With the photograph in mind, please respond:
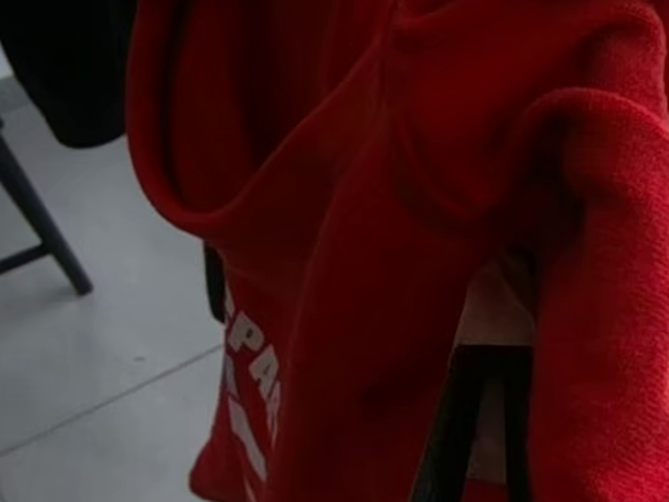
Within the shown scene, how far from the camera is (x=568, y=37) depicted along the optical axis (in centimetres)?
10.4

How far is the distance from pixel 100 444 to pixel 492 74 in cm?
138.7

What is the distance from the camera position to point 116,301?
1.55 m

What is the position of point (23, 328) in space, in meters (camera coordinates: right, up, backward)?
(-0.473, -0.124, -1.533)

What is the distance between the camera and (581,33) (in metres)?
0.10

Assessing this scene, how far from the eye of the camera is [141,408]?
1.44 metres

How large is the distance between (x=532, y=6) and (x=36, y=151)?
1724mm

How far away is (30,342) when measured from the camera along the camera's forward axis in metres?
1.52

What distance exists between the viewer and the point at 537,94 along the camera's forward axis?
10.5 cm

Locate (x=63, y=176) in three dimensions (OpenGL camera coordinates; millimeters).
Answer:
(-453, 126, -1704)

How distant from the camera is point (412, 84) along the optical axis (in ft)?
0.36

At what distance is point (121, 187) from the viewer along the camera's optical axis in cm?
168.8

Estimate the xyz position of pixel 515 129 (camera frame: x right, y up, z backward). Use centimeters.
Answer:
(2.1, 1.4, -10.3)

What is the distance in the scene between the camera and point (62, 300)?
61.44 inches
